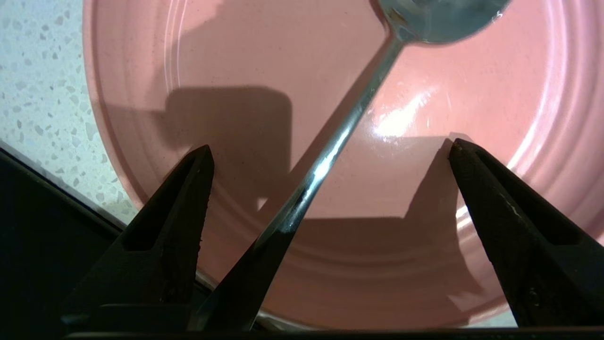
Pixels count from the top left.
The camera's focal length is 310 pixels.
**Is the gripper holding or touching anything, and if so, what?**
It seems to have a metal utensil's handle

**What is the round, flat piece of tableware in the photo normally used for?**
Serving or eating food

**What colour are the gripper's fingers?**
The gripper's fingers are black.

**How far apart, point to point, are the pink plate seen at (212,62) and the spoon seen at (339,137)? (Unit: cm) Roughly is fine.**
My estimate is 6 cm.

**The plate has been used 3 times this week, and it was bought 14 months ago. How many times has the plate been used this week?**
3 times

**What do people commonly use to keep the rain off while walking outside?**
An umbrella or a raincoat

